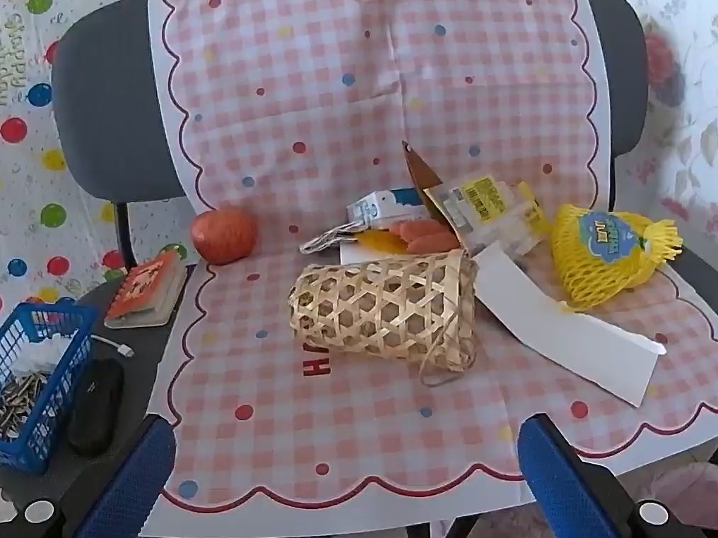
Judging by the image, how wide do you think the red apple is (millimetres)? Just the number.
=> 81
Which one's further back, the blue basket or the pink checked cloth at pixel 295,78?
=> pink checked cloth
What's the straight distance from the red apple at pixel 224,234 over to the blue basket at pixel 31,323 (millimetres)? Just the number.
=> 247
